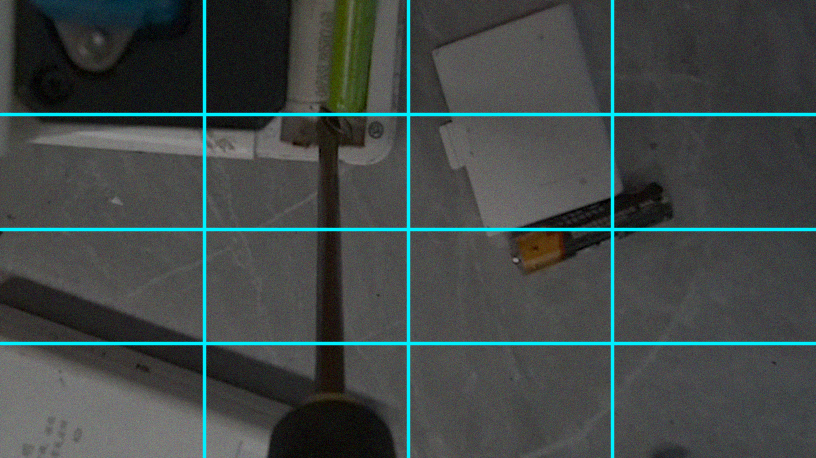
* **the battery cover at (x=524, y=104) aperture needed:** 0.042 metres
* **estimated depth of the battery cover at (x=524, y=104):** 0.195 metres
